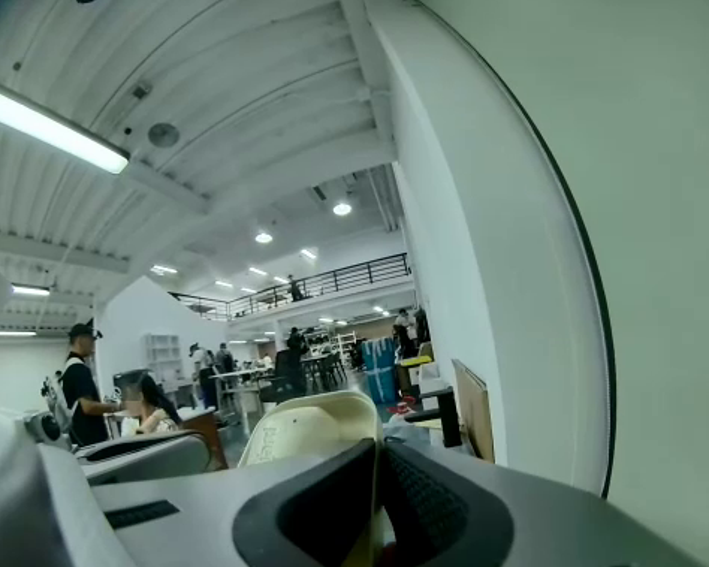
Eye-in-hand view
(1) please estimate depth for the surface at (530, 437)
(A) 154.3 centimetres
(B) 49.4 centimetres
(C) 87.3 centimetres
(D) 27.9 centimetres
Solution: D
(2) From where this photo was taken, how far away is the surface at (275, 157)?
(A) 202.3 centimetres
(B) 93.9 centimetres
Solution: A
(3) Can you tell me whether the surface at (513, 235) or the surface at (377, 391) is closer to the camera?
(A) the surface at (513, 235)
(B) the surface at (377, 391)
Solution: A
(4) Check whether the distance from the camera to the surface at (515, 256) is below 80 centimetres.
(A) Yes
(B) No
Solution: A
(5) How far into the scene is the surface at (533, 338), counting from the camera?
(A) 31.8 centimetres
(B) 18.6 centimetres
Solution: A
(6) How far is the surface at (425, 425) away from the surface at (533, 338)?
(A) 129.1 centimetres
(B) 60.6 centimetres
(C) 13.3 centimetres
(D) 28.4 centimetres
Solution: B
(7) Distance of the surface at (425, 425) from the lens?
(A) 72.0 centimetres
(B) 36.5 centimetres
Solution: A
